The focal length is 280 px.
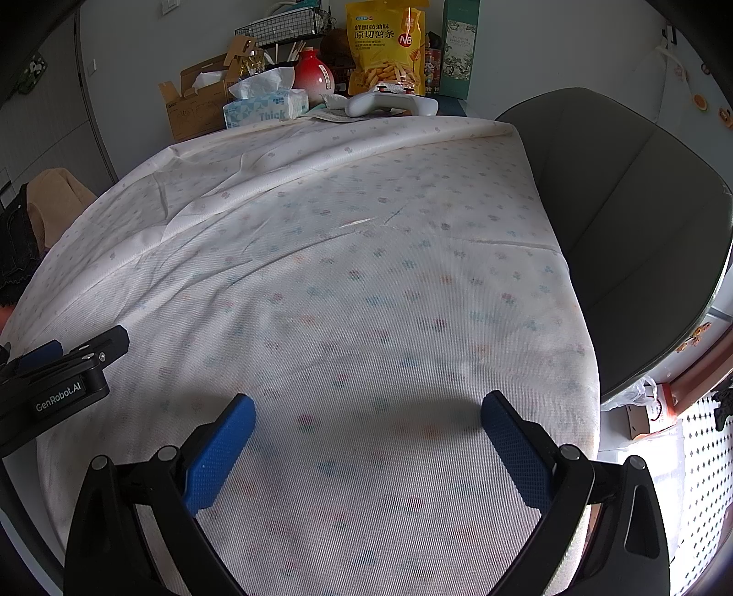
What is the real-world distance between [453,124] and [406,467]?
1.231 feet

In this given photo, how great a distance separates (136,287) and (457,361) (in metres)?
0.230

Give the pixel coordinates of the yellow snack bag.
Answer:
(385,50)

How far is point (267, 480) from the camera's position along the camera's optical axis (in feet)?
0.311

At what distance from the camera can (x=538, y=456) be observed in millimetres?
63

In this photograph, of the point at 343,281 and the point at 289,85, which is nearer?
the point at 343,281

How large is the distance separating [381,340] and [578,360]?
111 mm

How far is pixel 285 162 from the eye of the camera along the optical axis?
0.254 meters

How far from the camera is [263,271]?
0.540ft

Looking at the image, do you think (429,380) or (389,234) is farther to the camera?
(389,234)

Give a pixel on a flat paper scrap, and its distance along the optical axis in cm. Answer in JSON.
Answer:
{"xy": [334, 117], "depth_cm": 37.6}

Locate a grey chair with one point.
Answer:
(631,206)

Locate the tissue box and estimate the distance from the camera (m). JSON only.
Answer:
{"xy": [265, 107], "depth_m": 0.356}

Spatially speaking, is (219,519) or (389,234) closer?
(219,519)

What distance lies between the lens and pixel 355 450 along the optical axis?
103mm

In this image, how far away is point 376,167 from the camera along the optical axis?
0.251 meters

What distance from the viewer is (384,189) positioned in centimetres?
22.2

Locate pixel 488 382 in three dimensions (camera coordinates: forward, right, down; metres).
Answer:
(0.118, 0.056, 0.032)

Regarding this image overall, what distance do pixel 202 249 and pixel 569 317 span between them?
0.838 feet

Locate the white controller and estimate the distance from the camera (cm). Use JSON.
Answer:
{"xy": [390, 102], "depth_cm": 35.8}

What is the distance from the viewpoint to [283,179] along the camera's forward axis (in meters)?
0.228

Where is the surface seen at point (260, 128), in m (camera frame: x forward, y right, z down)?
(0.355, -0.169, -0.295)
